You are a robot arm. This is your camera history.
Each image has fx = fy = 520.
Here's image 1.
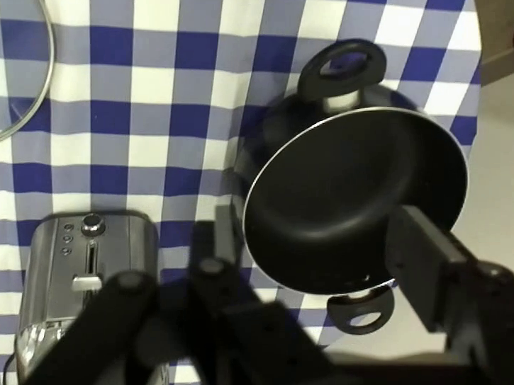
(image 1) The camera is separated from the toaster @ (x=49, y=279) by 20.5 inches.
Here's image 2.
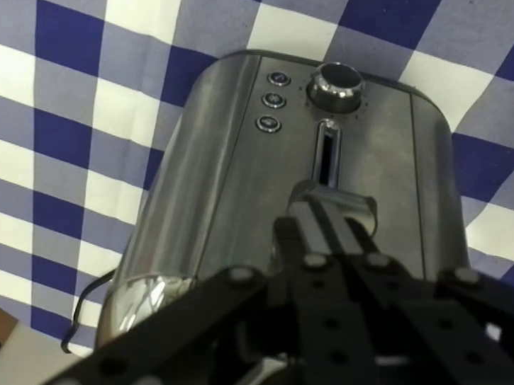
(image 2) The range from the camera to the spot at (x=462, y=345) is 3.8 inches.
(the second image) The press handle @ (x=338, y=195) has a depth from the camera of 7.1 inches.
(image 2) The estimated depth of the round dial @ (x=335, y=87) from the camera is 9.7 inches.
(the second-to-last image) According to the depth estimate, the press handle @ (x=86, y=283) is 19.3 inches from the camera.
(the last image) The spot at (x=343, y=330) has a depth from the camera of 3.9 inches.
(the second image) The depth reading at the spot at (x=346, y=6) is 10.9 inches.
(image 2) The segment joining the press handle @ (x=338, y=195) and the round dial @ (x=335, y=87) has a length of 3.3 inches.
